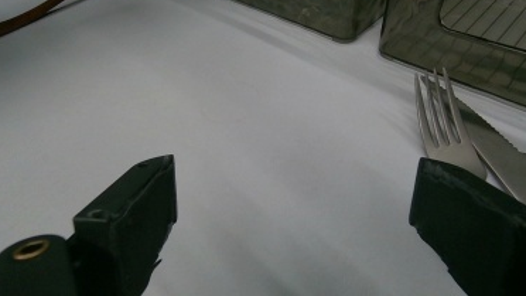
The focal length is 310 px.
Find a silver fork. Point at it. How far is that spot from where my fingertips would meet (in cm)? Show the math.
Where the fingertips would meet: pixel (287, 166), depth ≈ 11.2 cm
Silver fork: pixel (447, 142), depth ≈ 15.8 cm
Ahead = object depth − fingertip depth = 15.8 − 11.2 = 4.6 cm
Right of the fingertips ≈ 8.7 cm
Down from the fingertips ≈ -1.0 cm
Straight-line distance = √(ahead² + right² + down²) = √(4.6² + 8.7² + (-1.0)²) = 9.9 cm
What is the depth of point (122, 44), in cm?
26.4
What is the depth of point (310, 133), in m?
0.175
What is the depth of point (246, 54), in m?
0.231
